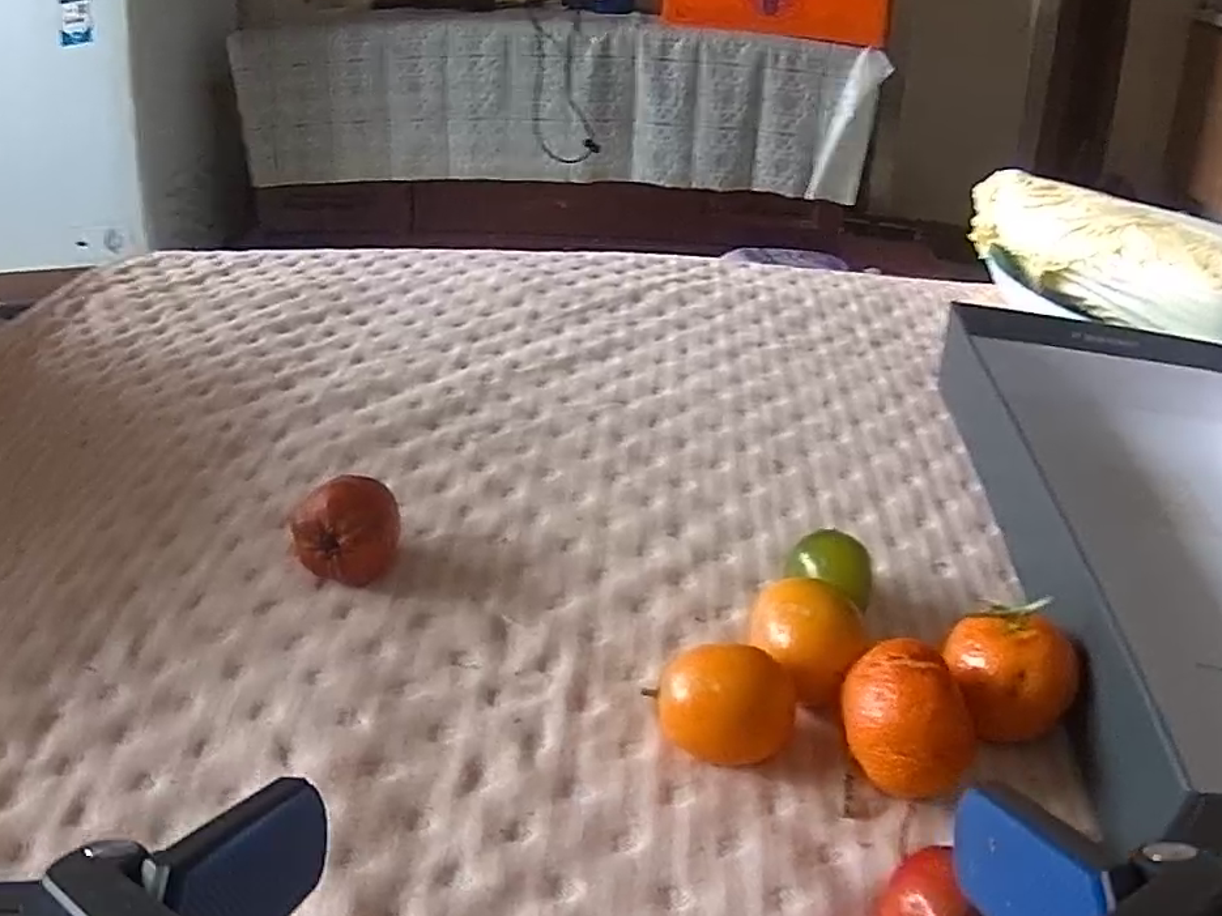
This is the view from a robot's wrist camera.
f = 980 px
Q1. If the green fruit near [831, 559] drifted to the right in the image and the red fruit near [345, 524] didn't move, would the two get closer horizontally?
A. no
B. yes
A1. A.

Q2. Horizontally speaking, is the red fruit near [345, 524] between the green fruit near [831, 559] and the right edge of the image?
A. no
B. yes
A2. A.

